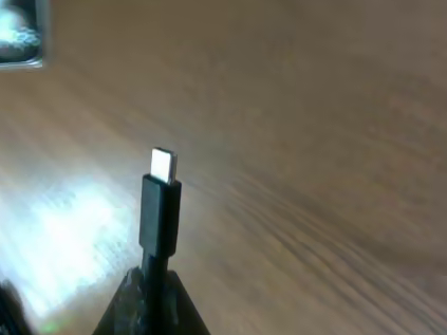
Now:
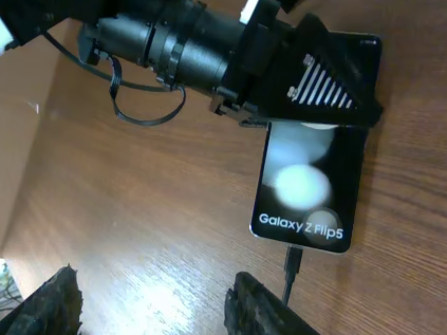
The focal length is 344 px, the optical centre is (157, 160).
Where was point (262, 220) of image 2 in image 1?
moved
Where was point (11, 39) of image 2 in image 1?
moved
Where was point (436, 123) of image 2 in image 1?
[373, 205]
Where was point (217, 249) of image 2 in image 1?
hidden
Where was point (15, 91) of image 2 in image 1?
out of view
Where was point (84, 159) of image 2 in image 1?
[22, 101]
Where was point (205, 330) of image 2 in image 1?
hidden
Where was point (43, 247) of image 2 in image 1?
out of view
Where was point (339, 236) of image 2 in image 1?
moved
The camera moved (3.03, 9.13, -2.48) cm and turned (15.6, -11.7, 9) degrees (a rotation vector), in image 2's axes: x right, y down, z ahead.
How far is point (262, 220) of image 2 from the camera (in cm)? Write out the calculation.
Same point in image 1: it moved, so can't triangulate
Depth by eye ≈ 26.9 cm
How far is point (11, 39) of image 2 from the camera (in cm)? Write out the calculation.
Same point in image 1: it moved, so can't triangulate
Depth by eye ≈ 19.3 cm
